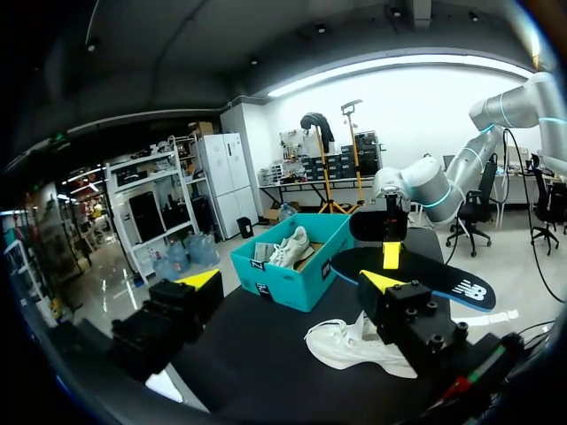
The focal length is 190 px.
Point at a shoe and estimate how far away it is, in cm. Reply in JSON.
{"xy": [294, 248], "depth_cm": 69.2}
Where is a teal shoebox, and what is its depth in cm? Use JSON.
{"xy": [296, 289], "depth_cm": 46.1}
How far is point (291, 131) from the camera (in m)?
3.711
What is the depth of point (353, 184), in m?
3.289
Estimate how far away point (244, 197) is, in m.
3.725
